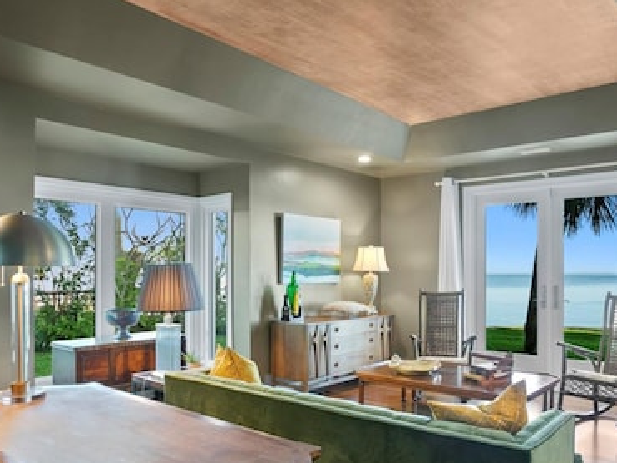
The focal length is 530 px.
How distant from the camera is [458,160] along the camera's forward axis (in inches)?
243

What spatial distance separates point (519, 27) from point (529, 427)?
8.91ft

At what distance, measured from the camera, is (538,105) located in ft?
17.0

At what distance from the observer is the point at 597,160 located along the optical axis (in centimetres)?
554

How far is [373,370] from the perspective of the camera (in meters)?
4.16

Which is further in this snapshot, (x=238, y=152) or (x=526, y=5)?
(x=238, y=152)

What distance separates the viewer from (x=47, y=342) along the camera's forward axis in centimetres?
490

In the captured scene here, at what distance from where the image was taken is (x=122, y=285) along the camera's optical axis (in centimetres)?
542

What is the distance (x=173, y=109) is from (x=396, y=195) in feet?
12.0

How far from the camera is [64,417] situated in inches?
74.2

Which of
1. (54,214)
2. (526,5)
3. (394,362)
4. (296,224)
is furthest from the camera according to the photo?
(296,224)

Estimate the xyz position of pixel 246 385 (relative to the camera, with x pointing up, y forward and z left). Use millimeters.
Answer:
(-839, 2818, 332)

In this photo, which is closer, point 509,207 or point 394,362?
point 394,362

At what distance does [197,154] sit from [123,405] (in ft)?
11.3

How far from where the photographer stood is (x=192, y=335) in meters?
6.14

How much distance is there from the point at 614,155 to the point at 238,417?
4767 millimetres

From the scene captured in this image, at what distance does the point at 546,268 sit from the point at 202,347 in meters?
4.05

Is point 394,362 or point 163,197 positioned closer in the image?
point 394,362

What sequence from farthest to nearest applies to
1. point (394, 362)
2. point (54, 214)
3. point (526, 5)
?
1. point (54, 214)
2. point (394, 362)
3. point (526, 5)

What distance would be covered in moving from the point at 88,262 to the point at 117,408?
357 cm

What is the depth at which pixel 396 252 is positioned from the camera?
23.1ft

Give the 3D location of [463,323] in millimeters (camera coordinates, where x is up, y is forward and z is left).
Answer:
(-1027, 5723, -1714)

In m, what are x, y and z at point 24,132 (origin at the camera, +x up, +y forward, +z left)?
(0.68, 3.80, 1.98)
